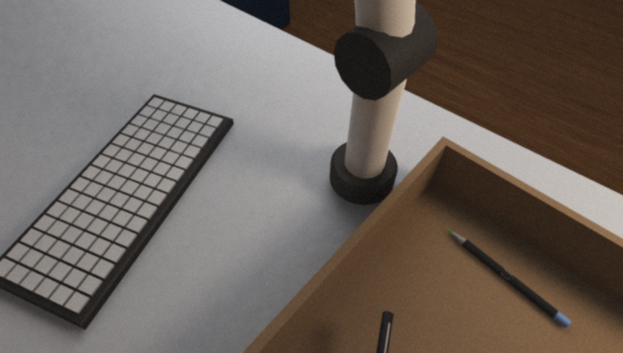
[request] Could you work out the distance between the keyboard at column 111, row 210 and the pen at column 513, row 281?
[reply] 44.6 cm
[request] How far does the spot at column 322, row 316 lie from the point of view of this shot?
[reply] 39.6 cm
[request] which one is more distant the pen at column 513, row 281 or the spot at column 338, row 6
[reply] The spot at column 338, row 6
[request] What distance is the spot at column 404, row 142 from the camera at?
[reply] 53.8 cm
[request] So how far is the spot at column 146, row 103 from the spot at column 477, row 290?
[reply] 48.6 cm
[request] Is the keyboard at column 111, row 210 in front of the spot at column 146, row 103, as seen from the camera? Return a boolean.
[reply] True
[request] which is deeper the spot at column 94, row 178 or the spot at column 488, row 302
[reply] The spot at column 94, row 178
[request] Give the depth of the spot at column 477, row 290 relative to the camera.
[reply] 41.3 cm
